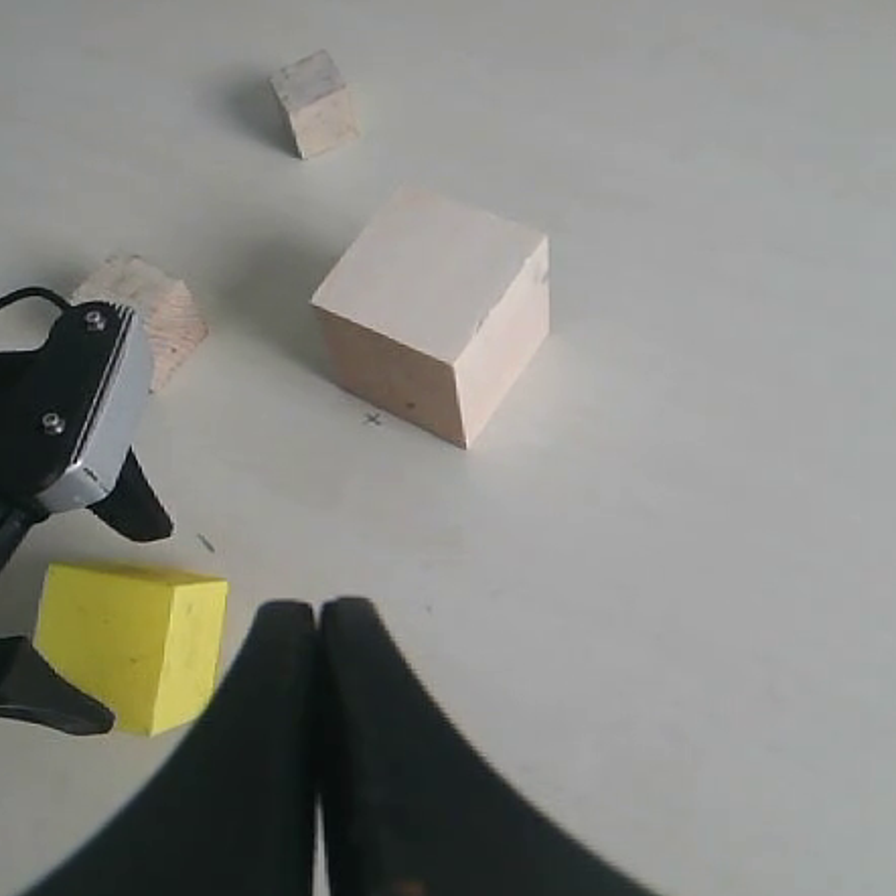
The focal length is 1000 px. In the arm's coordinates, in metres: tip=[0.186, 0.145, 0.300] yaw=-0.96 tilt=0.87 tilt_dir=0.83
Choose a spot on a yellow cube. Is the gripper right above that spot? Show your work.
Yellow cube: pixel (130, 637)
Spot straight below the gripper: (487, 853)
Offset right in the picture: about -0.136 m
Offset up in the picture: about 0.077 m
Picture right, in the arm's axes = (cos(yaw), sin(yaw)) = (cos(-0.96), sin(-0.96)) = (0.574, -0.819)
Picture up, in the arm's axes = (-sin(yaw), cos(yaw)) = (0.819, 0.574)
Move = offset right * picture right + offset up * picture up = -0.136 * (0.574, -0.819) + 0.077 * (0.819, 0.574) = (-0.015, 0.156) m
New position = tip + move = (0.186, 0.145) + (-0.015, 0.156) = (0.171, 0.301) m
Length of the move = sqrt((-0.015)^2 + 0.156^2) = 0.157 m
Lined up (within 0.02 m)? 0.157 >= 0.02, so no
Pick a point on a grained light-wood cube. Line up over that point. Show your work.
Grained light-wood cube: pixel (436, 303)
Spot straight below the gripper: (487, 853)
Offset right in the picture: about -0.001 m
Offset up in the picture: about 0.219 m
Picture right, in the arm's axes = (cos(yaw), sin(yaw)) = (cos(-0.96), sin(-0.96)) = (0.574, -0.819)
Picture up, in the arm's axes = (-sin(yaw), cos(yaw)) = (0.819, 0.574)
Move = offset right * picture right + offset up * picture up = -0.001 * (0.574, -0.819) + 0.219 * (0.819, 0.574) = (0.179, 0.127) m
New position = tip + move = (0.186, 0.145) + (0.179, 0.127) = (0.365, 0.272) m
Length of the move = sqrt(0.179^2 + 0.127^2) = 0.219 m
Lined up before moving (within 0.02 m)? 0.219 >= 0.02, so no
